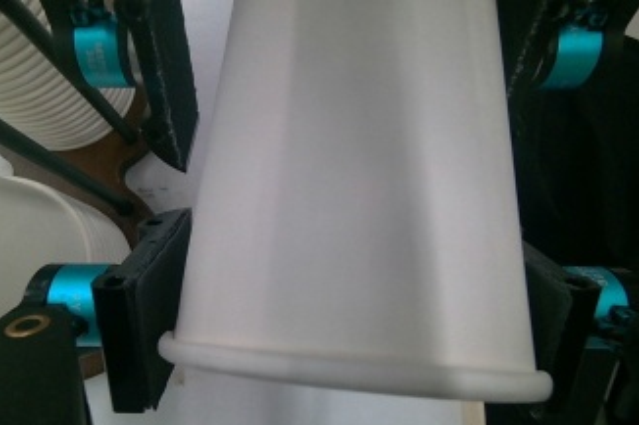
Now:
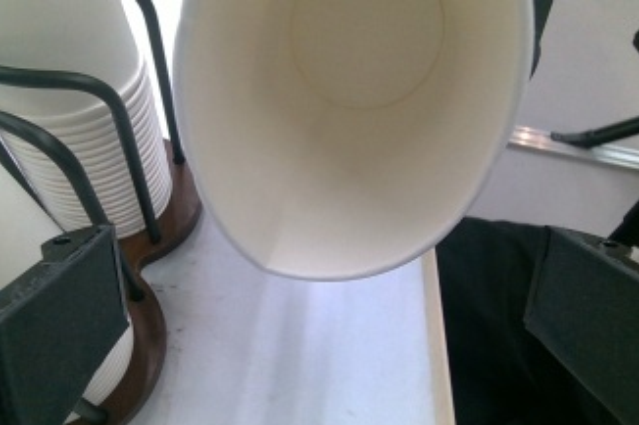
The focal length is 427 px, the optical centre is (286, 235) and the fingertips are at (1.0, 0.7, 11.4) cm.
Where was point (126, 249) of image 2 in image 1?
[98, 158]
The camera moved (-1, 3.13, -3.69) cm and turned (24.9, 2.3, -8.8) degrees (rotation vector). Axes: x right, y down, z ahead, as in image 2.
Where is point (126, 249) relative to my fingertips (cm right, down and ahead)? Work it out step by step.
Same point in image 1: (98, 158)
Lens distortion: small
Corrected for the turn = (98, 158) rotated by (-24.9, -2.3, 8.8) degrees = (76, 316)
Shift in y = 316 - 249 = 67 px
Pixels from centre = 316 - 235 = 81 px
Depth = (focal length · move down - pixels from centre · move ahead) / shift = (427 · 3.13 - 81 · (-3.69)) / 67 = (1336.51 - (-298.89)) / 67 = 1635.4 / 67 = 24.4 cm
Right of the camera = (x - centre x) · depth / focal length = (126 - 286) · 24.4 / 427 = -9.1 cm
Down from the camera = (y - centre y) · depth / focal length = (249 - 235) · 24.4 / 427 = 0.8 cm
Offset = (right, down, depth) - fingertips = (-9.1, 0.8, 24.4) - (1.0, 0.7, 11.4) = (-10.1, 0.1, 13.0) cm
Between the fingers? no
